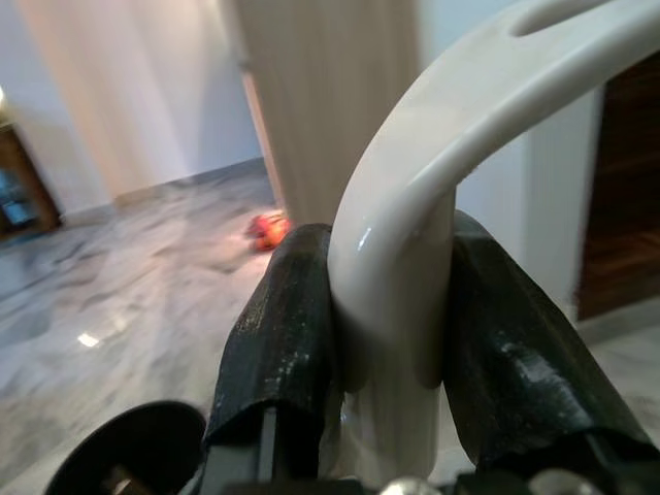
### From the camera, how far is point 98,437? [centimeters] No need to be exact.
Estimated at 79 cm.

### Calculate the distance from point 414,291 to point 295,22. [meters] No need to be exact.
Approximately 1.05 m.

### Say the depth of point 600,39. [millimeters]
73 mm.

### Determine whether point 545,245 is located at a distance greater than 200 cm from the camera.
no

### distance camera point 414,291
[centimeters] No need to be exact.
Somewhere near 6 cm.

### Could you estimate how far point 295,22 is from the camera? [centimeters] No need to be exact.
The camera is 97 cm from point 295,22.

